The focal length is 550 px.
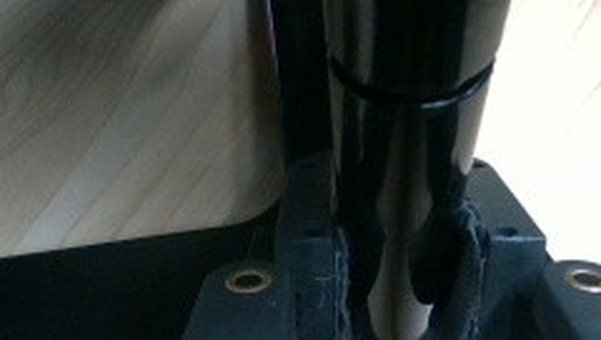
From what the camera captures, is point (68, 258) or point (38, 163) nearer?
point (68, 258)

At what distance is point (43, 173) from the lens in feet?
0.494

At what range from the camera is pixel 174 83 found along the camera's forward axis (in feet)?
0.547

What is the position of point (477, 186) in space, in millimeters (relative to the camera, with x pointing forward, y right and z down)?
(91, 30, 3)

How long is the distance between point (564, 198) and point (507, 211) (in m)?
0.058

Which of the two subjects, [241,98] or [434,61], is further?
[241,98]

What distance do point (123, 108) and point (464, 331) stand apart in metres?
0.118

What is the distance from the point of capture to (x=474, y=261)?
0.078 m

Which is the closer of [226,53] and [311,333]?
[311,333]

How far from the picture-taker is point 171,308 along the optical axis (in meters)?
0.105

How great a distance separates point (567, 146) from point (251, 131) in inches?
3.35

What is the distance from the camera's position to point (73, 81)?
0.562 ft

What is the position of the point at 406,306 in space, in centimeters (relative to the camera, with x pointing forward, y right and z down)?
(8.4, 1.7, 2.2)

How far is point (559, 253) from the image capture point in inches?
4.76

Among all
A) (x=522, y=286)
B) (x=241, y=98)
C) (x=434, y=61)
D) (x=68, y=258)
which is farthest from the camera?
(x=241, y=98)

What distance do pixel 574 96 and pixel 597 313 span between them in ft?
0.335

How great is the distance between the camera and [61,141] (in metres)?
0.157

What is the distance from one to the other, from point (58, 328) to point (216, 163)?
5.8 centimetres

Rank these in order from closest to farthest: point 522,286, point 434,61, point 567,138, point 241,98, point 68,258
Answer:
1. point 434,61
2. point 522,286
3. point 68,258
4. point 567,138
5. point 241,98

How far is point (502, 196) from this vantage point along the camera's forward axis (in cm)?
8.7

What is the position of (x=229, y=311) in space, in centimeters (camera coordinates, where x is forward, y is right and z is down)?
(6.9, -0.9, 1.8)

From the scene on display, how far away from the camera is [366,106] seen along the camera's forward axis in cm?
6.3
